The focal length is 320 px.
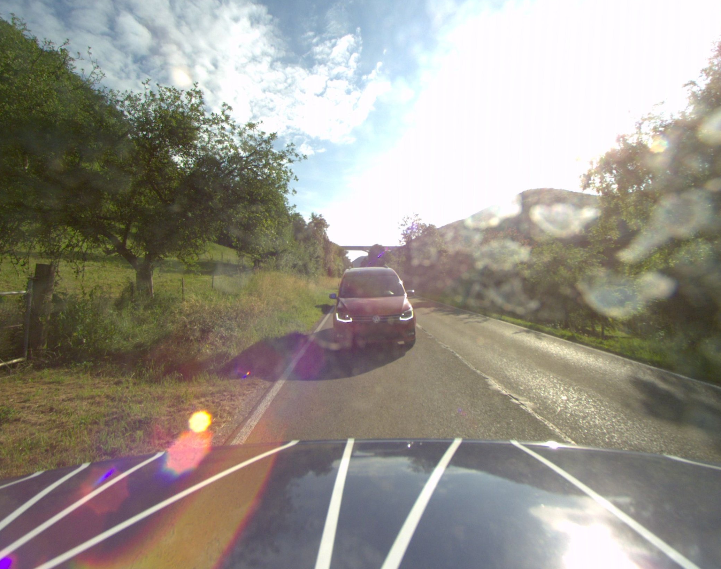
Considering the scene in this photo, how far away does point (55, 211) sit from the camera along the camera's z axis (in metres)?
7.68

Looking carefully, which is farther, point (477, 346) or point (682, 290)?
point (682, 290)

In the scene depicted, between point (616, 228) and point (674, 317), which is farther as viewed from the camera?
point (616, 228)

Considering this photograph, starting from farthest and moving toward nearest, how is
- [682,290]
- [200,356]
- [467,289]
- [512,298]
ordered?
[467,289], [512,298], [682,290], [200,356]

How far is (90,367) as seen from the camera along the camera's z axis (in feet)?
18.0

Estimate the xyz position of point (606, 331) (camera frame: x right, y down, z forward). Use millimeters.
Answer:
(11551, 2199, 15313)

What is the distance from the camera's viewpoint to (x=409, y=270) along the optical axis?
50143 mm

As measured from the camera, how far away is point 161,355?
19.7ft

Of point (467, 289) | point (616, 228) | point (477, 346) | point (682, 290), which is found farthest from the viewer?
point (467, 289)

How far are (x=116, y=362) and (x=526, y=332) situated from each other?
32.7 ft

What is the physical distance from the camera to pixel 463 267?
68.0ft

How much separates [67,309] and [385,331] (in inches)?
233

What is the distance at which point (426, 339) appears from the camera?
26.8ft

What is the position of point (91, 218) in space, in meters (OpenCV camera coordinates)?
(-7.58, -1.88, 8.69)

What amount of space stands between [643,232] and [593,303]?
15.2 ft

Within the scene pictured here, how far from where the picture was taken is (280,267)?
87.1 feet

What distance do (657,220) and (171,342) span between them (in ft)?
54.5

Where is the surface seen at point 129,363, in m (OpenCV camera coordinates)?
(-4.27, 1.45, 5.73)

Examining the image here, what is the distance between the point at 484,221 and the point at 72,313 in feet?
73.5

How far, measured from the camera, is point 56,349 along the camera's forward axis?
5.44 metres

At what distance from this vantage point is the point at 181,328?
7.10 metres

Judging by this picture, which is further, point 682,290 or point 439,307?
point 439,307

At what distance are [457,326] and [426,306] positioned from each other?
7017 mm
